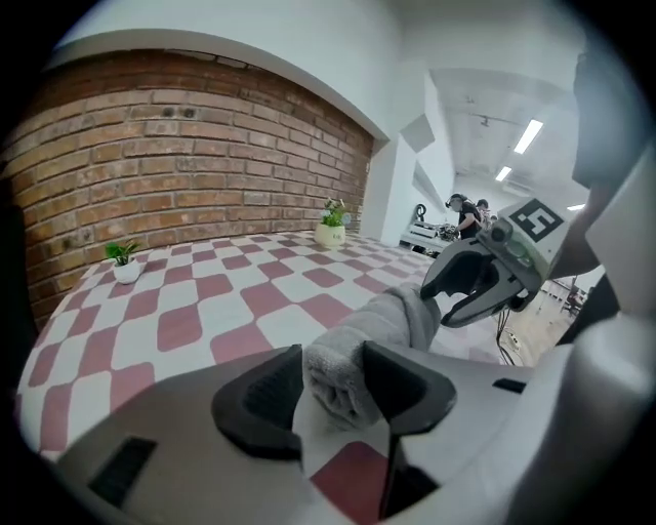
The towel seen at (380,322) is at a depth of 122 millimetres.
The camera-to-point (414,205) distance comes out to 2033 millimetres.
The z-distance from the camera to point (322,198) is 818 millimetres.
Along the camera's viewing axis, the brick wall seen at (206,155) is 372 millimetres out.
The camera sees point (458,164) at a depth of 3203 millimetres.
